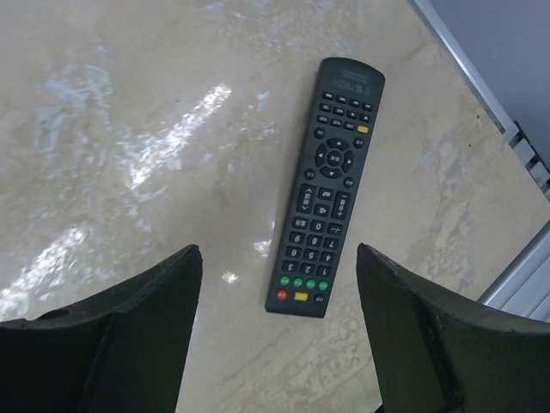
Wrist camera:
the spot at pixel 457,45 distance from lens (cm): 27.2
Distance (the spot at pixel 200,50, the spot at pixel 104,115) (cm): 7.7
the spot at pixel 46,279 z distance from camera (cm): 22.6
